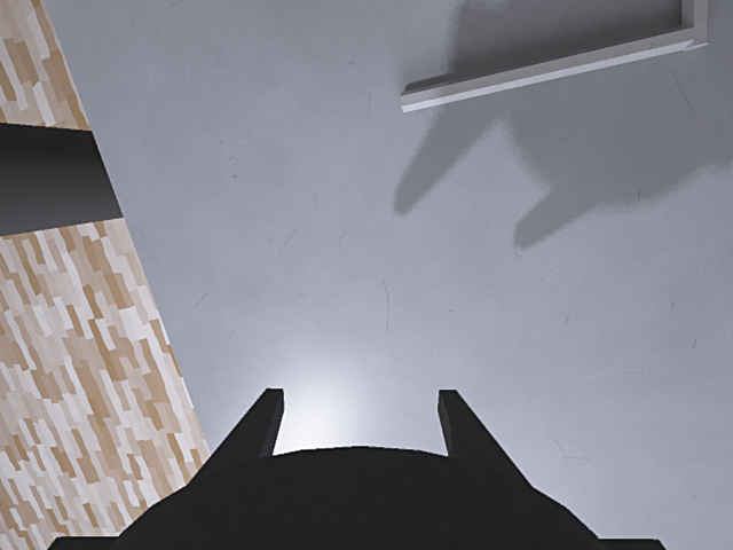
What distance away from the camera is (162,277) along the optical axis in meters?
0.18

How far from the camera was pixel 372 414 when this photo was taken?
0.17m

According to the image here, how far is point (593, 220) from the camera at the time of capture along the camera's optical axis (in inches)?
5.28

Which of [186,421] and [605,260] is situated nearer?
[605,260]

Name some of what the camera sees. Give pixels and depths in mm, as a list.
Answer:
- hex key [570, 62]: 120 mm

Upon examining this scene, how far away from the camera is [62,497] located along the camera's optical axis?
1.45m

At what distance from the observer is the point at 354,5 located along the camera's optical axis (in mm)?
134

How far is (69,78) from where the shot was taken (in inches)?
40.28

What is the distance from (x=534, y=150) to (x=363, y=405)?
117mm

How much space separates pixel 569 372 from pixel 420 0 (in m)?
0.14

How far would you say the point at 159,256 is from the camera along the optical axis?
176 millimetres

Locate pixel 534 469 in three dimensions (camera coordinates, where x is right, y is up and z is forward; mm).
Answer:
(66, -77, 162)

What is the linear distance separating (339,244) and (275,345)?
0.176 feet

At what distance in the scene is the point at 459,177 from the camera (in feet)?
0.46

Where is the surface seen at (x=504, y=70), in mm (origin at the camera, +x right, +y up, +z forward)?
(42, 63, 125)

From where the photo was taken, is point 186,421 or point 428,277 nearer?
point 428,277

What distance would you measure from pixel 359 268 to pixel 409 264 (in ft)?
0.06

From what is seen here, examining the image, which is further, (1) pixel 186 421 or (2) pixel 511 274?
(1) pixel 186 421
